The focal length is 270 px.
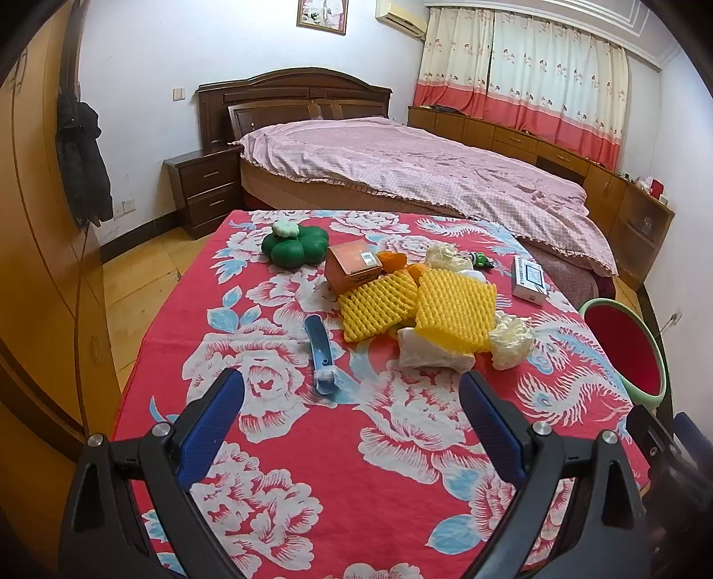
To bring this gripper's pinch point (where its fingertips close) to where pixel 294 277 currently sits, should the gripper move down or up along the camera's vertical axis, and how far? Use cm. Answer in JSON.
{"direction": "up", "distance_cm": 5.6}

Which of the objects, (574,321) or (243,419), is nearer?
(243,419)

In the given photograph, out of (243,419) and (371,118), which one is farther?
(371,118)

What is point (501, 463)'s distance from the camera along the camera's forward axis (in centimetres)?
6.6

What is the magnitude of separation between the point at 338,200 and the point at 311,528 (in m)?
1.080

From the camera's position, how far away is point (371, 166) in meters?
1.036

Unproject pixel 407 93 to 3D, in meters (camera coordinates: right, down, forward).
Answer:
(0.684, -2.513, 2.701)

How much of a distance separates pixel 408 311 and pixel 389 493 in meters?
0.160

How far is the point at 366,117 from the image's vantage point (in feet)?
7.529

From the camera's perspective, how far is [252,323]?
0.272 meters

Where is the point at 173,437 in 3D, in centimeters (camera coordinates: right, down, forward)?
(-5.4, 4.3, 6.1)

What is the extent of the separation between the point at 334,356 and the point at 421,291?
0.328ft

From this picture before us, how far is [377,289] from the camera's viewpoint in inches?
10.68

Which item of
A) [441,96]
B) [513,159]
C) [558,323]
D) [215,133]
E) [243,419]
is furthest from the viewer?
[441,96]

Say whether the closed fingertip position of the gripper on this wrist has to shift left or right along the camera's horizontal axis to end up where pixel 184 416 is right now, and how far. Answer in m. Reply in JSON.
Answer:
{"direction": "left", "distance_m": 0.055}

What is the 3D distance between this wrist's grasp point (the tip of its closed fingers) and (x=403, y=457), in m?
0.103

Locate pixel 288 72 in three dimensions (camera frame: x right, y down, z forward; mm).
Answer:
(-506, -1726, 1566)

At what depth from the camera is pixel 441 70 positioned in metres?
2.426

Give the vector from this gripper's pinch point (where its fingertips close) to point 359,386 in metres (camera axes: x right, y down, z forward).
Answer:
(0.005, 0.043, 0.093)

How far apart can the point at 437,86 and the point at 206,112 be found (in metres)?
2.738

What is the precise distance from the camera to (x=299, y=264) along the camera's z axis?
34.5 cm

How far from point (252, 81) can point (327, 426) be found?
2161mm

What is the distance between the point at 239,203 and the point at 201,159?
1.333 ft

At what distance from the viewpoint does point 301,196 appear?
3.963 ft

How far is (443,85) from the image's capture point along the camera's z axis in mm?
2512

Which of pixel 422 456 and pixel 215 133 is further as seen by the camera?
pixel 215 133

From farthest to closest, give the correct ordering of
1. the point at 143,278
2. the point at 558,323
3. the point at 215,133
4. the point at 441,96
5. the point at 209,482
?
the point at 441,96 → the point at 215,133 → the point at 143,278 → the point at 558,323 → the point at 209,482
